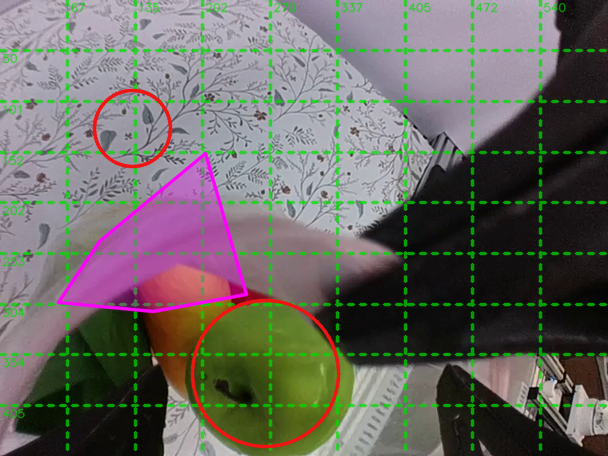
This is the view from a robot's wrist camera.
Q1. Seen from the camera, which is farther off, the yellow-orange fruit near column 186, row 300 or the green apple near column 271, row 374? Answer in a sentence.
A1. The yellow-orange fruit is the more distant one.

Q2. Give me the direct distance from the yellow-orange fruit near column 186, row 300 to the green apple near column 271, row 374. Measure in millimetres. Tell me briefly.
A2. Roughly 66mm.

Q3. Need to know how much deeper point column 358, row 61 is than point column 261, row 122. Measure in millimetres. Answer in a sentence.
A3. It's 156mm farther away.

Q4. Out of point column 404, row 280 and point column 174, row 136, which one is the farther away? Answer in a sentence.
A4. Point column 174, row 136 is the farther one.

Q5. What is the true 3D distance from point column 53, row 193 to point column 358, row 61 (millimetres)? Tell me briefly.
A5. 571mm

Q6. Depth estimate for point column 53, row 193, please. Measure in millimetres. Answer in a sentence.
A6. I'd estimate 278mm.

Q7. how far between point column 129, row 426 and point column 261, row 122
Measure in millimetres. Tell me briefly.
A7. 412mm or so.

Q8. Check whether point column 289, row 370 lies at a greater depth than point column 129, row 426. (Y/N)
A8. Y

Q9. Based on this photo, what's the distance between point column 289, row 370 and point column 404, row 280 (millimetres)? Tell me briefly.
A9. About 84mm, straight-line.

